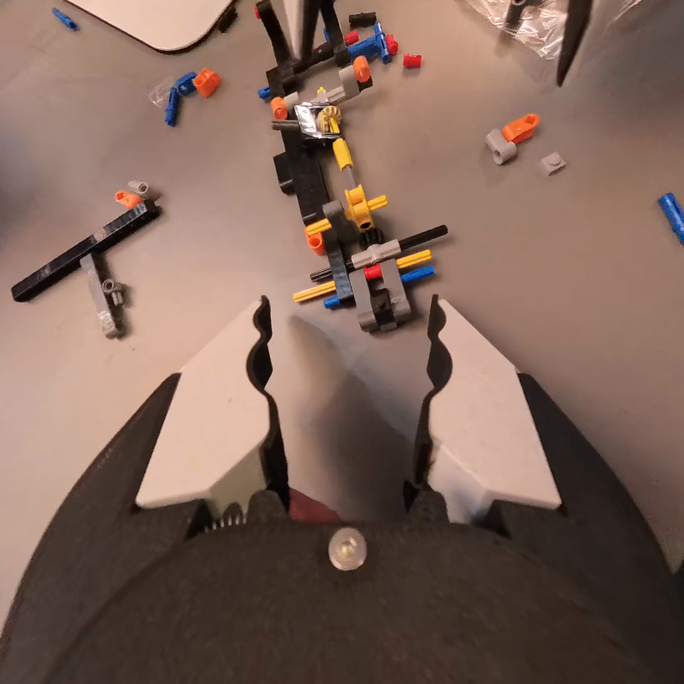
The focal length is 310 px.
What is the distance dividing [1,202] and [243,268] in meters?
0.188

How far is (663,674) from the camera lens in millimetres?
41

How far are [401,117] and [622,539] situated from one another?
0.644ft

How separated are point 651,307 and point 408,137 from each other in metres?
0.143

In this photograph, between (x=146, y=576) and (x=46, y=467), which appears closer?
(x=146, y=576)

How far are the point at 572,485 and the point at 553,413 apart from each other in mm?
19

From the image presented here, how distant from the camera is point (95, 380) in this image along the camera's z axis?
18.3cm

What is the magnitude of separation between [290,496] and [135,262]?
0.526ft

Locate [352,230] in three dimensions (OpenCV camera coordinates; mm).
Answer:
(6, -56, 152)

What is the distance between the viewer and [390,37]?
0.170 m

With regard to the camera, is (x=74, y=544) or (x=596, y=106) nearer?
(x=74, y=544)

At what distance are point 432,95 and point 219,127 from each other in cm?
12.8

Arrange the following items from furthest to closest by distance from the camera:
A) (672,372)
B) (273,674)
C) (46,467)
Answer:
(46,467), (672,372), (273,674)

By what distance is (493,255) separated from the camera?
0.150 metres

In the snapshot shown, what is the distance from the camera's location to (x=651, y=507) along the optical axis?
0.126 metres

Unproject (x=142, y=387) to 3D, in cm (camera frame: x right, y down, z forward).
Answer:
(-10.9, 2.4, 17.7)

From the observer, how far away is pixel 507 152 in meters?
0.147

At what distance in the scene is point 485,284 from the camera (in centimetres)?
14.9

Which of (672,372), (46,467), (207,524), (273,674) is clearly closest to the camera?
(273,674)

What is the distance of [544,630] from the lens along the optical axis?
42mm

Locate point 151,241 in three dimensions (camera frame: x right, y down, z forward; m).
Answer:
(-0.114, -0.062, 0.189)

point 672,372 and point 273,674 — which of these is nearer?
point 273,674

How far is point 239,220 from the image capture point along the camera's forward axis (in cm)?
17.9
